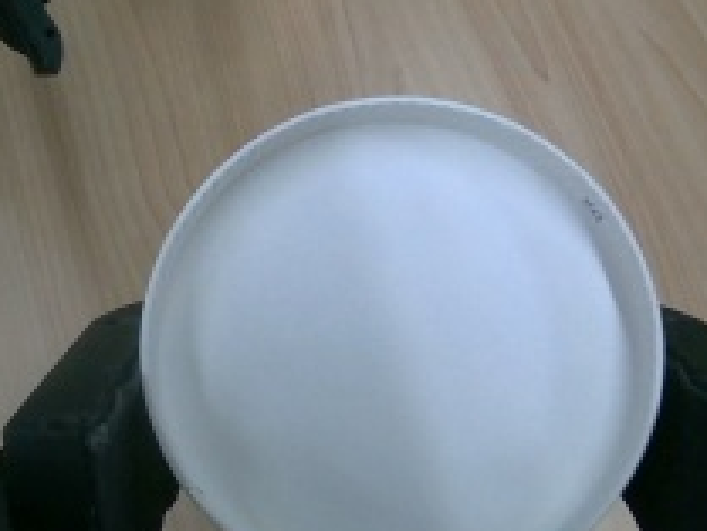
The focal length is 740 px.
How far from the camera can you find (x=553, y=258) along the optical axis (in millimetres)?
82

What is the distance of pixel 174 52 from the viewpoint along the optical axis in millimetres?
328

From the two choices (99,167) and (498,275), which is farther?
(99,167)

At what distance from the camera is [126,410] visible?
7.3cm

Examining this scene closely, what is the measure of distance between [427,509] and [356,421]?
0.012 m

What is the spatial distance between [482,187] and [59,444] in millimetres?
51

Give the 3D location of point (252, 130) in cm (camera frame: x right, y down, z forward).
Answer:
(-4.3, -5.7, 31.4)

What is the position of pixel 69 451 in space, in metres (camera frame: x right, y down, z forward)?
(-0.026, 0.017, 0.066)

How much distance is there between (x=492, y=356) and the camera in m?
0.079

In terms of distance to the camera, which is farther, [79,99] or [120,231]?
[79,99]

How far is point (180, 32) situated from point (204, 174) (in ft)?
0.234

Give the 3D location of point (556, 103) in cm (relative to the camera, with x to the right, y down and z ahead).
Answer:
(8.4, -6.7, 31.3)

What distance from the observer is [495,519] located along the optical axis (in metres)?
0.074

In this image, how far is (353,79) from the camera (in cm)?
32.0

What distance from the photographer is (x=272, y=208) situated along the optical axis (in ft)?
0.269

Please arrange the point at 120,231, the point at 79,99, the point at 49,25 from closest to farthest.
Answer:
the point at 49,25, the point at 120,231, the point at 79,99

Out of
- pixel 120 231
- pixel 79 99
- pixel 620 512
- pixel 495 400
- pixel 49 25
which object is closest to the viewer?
pixel 495 400

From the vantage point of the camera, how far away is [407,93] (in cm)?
31.7

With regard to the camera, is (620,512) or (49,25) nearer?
(49,25)

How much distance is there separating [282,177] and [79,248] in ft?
0.790

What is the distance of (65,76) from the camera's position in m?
0.326

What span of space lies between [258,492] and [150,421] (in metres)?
0.014
